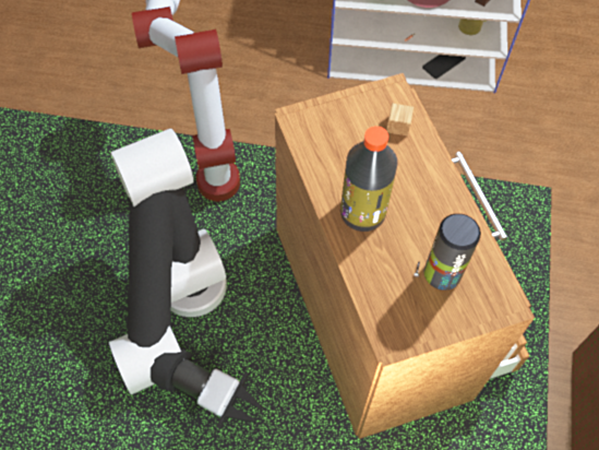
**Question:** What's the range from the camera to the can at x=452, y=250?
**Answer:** 102 centimetres

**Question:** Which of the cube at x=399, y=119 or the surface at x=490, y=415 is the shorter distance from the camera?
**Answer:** the cube at x=399, y=119

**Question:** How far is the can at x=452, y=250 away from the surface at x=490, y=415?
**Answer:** 55 centimetres

